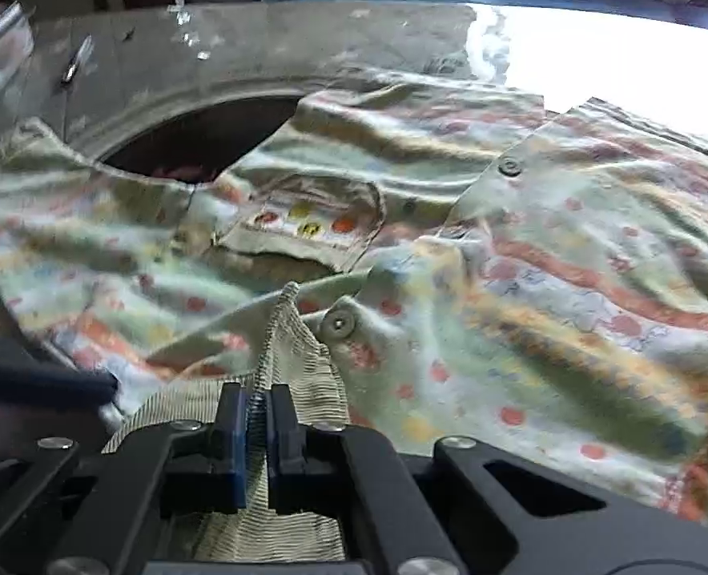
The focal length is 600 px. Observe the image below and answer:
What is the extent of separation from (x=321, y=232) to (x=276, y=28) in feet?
1.109

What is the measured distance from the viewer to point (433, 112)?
1.276 ft

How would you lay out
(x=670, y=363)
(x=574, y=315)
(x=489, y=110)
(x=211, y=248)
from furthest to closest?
(x=489, y=110), (x=211, y=248), (x=574, y=315), (x=670, y=363)

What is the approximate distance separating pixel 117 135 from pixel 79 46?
0.290m

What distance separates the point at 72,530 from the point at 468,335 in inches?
7.98

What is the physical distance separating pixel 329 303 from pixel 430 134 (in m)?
0.170

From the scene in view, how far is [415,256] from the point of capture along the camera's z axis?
0.256 metres

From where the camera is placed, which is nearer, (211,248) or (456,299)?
(456,299)

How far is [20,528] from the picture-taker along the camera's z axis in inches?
2.43

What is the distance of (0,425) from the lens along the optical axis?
23.5 cm

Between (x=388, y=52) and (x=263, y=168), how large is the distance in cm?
19.6

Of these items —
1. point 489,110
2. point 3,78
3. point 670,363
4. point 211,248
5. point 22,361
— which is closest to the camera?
point 22,361

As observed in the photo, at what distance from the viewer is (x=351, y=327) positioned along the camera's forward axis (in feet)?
0.769

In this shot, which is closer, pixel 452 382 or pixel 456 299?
pixel 452 382

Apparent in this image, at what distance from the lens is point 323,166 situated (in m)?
0.360

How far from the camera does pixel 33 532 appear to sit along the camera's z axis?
64 mm

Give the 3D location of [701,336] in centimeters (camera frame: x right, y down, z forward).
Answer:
(15.1, 2.2, 22.3)

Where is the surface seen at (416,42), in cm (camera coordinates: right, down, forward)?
(6.0, -21.2, 48.8)

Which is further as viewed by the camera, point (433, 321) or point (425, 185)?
point (425, 185)

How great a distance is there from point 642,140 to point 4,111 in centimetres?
57.3

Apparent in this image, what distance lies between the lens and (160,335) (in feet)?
0.857

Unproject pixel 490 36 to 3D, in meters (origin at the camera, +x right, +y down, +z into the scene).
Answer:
(0.127, -0.218, 0.484)

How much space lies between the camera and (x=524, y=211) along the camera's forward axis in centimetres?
29.8
